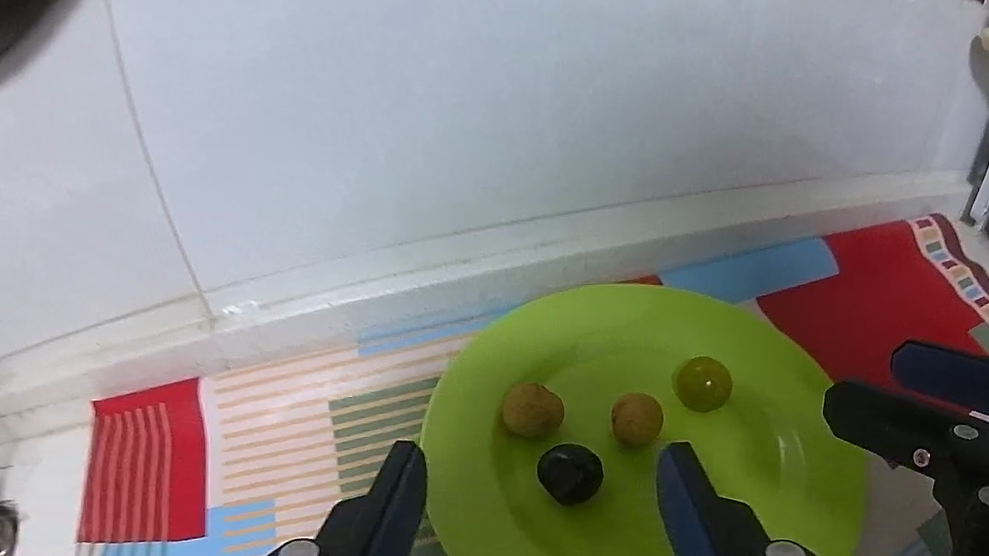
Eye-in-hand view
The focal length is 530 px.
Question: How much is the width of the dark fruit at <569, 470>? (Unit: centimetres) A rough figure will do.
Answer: 3

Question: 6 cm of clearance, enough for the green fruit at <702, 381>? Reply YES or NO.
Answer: YES.

